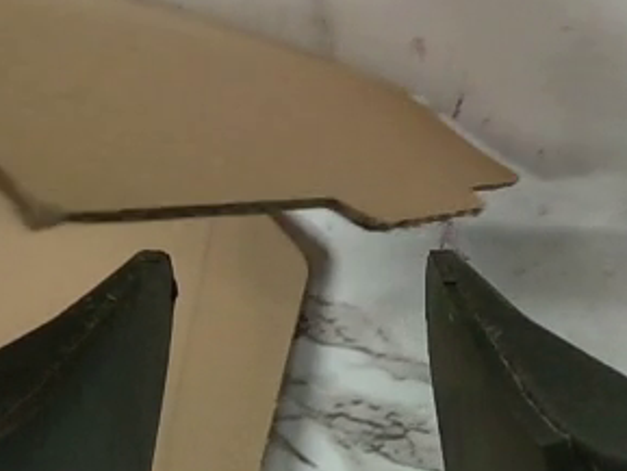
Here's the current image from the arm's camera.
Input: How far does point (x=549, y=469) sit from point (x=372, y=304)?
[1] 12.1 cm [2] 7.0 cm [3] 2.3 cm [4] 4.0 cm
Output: 1
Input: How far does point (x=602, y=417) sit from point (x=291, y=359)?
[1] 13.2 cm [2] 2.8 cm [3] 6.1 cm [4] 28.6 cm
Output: 1
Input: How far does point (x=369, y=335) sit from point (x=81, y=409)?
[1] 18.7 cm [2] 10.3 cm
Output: 2
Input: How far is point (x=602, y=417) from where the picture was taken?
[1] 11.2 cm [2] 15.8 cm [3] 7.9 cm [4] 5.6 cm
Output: 3
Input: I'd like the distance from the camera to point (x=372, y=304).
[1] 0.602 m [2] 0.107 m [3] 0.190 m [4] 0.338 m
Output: 3
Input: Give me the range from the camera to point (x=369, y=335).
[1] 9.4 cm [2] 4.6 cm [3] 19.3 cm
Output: 3
